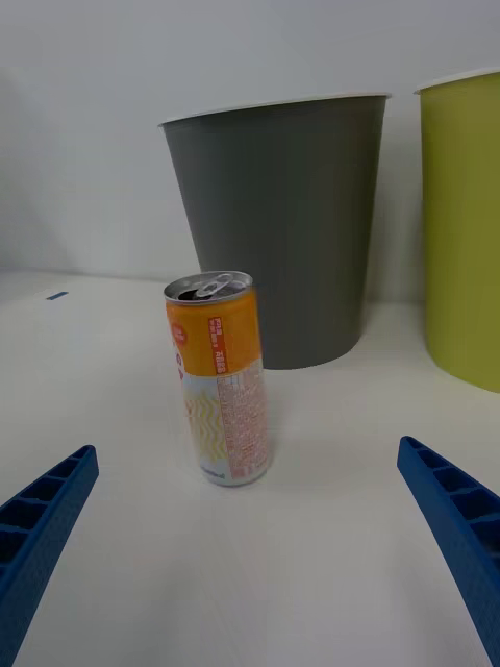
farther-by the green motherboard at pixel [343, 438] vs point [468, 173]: Not visible
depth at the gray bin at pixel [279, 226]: 32.5 cm
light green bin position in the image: [465, 224]
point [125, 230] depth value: 68.8 cm
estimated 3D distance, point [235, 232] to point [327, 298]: 10.1 cm
